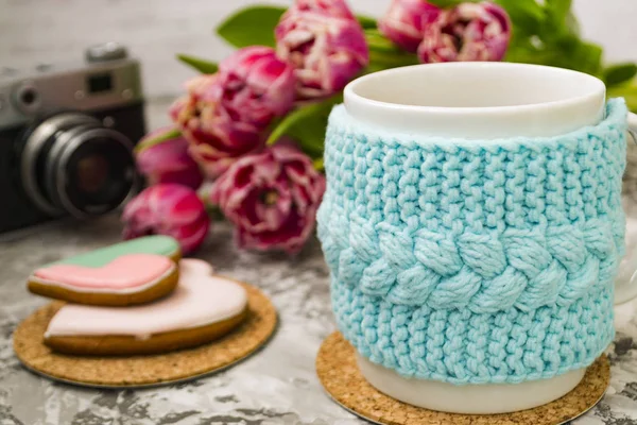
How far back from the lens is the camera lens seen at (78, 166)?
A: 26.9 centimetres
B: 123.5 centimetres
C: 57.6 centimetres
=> C: 57.6 centimetres
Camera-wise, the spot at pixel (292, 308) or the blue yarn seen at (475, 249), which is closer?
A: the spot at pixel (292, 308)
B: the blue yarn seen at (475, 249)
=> B: the blue yarn seen at (475, 249)
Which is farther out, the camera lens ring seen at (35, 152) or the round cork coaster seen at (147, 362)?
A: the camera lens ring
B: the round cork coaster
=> A: the camera lens ring
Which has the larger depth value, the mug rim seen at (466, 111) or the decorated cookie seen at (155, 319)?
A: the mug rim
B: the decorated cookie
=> B: the decorated cookie
